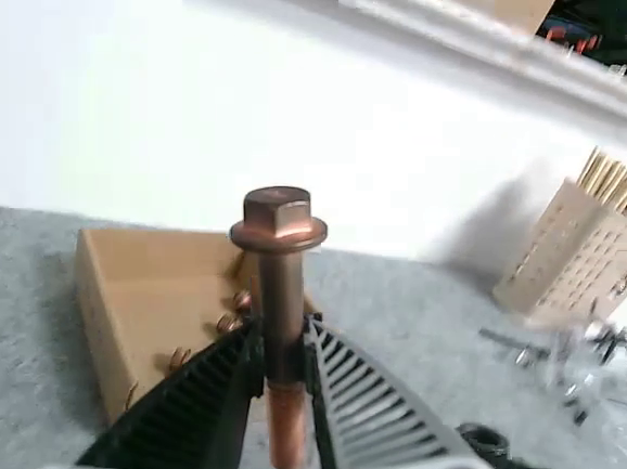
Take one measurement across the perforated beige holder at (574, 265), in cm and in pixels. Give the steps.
Actual size ≈ 15.8 cm
Edges: (538, 325), (613, 211)
Apparent size = sqrt((613 - 538)^2 + (325 - 211)^2) = 136 px
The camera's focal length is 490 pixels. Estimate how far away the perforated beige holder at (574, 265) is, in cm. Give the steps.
Depth = focal length * actual size / apparent size = 490 * 15.8 / 136 = 56.9 cm
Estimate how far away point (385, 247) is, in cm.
59.9
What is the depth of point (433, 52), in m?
0.478
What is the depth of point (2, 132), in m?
0.393
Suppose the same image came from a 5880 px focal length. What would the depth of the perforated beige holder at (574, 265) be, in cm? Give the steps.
Depth = focal length * actual size / apparent size = 5880 * 15.8 / 136 = 683.1 cm
